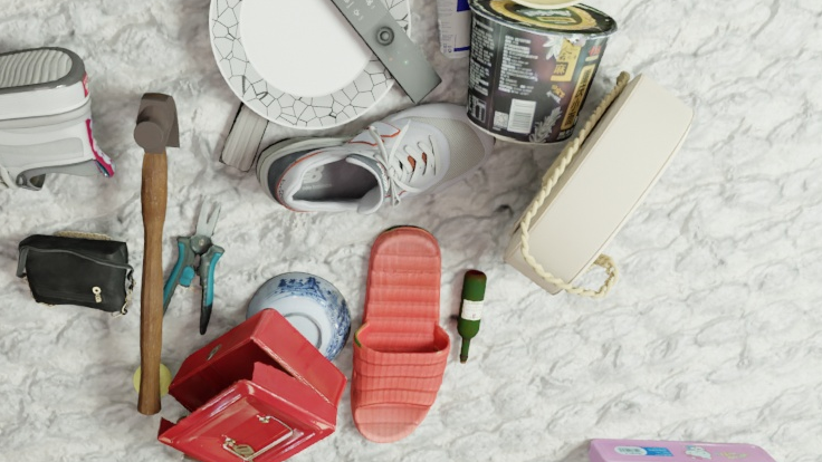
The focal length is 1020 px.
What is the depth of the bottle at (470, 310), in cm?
110.0
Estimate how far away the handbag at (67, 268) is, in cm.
101.7
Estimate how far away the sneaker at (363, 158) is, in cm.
97.5
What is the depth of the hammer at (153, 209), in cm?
99.5
